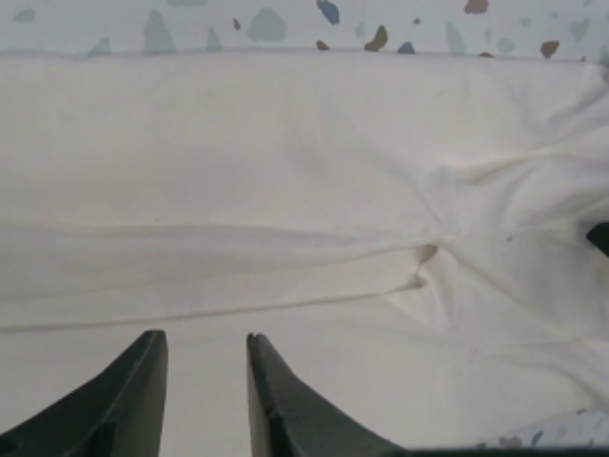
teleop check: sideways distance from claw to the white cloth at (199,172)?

Probably 7 millimeters to the left.

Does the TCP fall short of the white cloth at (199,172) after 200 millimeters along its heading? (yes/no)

No

